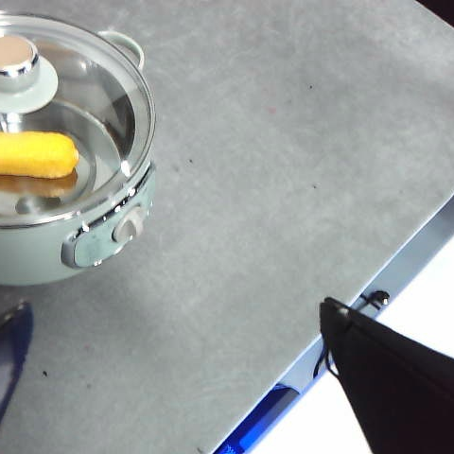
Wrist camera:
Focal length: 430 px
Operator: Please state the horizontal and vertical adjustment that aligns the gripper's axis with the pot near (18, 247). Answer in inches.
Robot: Move 5.0 inches to the left and 2.5 inches down.
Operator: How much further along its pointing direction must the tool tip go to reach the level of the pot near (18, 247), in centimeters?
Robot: 20.0 centimeters.
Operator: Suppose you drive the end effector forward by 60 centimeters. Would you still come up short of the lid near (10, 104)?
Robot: nope
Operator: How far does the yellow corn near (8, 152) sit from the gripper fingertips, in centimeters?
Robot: approx 31.9 centimeters
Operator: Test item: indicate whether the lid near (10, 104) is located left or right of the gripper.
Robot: That's left.
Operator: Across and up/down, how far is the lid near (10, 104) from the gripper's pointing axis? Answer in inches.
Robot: In the end effector's frame, pointing the fingers straight at the lid near (10, 104) calls for a shift of 5.1 inches to the left and 1.7 inches up.
